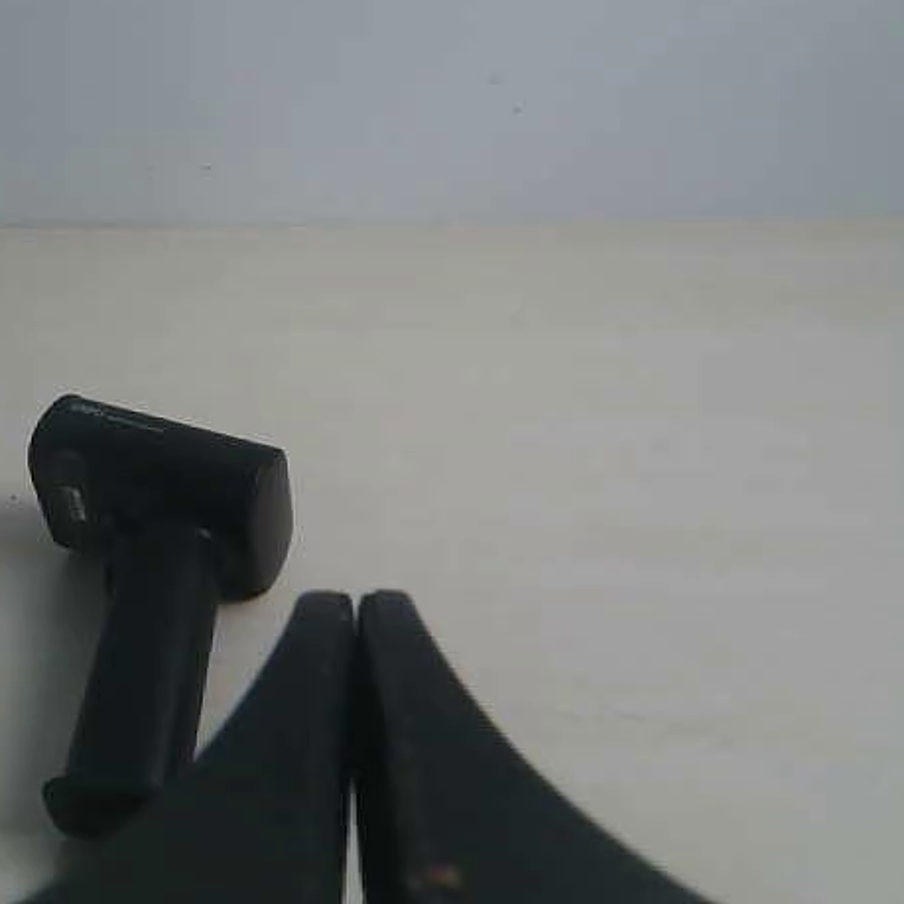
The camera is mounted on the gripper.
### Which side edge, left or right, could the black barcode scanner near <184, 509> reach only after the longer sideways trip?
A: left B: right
B

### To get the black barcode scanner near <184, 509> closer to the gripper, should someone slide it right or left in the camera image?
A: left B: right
B

